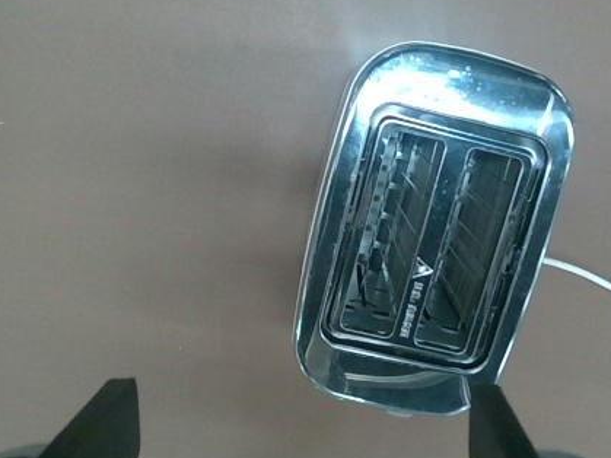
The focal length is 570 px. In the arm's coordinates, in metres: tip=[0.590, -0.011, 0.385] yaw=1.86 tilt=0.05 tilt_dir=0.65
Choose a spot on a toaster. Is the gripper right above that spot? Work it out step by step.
Toaster: pixel (438, 239)
Spot straight below the gripper: (321, 230)
Error right in the image ≈ 0.076 m
Error up in the image ≈ -0.007 m
Image right, in the arm's axes = (cos(yaw), sin(yaw)) = (cos(1.86), sin(1.86)) = (-0.285, 0.958)
Image up, in the arm's axes = (-sin(yaw), cos(yaw)) = (-0.958, -0.285)
Move = error right × image right + error up × image up = 0.076 × (-0.285, 0.958) + (-0.007) × (-0.958, -0.285) = (-0.015, 0.075) m
Target = tip + move = (0.590, -0.011) + (-0.015, 0.075) = (0.575, 0.064) m
Length of the move = √((-0.015)² + 0.075²) = 0.076 m
Lined up (within 0.02 m)? 0.076 ≥ 0.02, so no
